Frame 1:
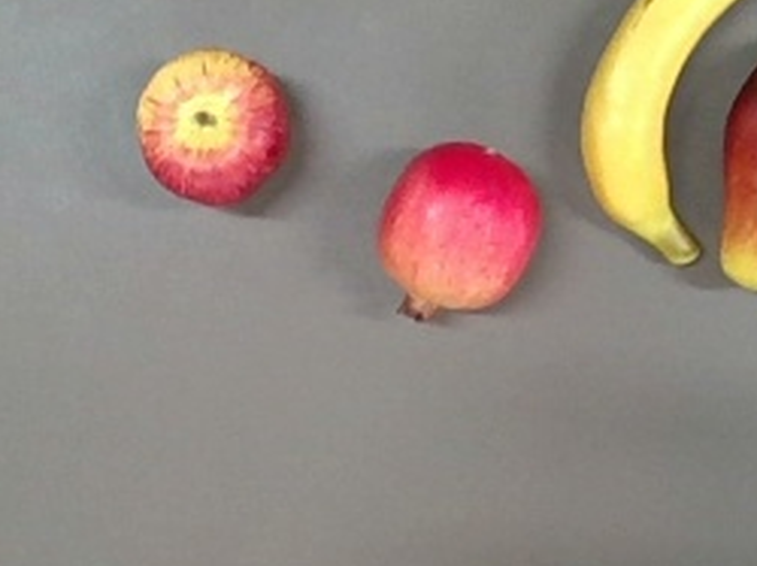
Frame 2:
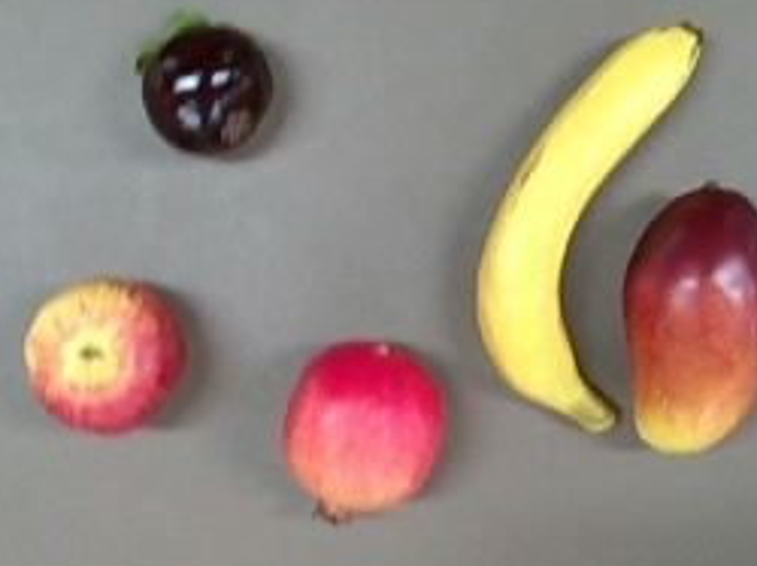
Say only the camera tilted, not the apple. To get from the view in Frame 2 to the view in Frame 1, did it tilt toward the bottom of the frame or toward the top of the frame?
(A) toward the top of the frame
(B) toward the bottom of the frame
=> B
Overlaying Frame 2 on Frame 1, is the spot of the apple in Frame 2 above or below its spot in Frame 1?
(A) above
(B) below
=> B
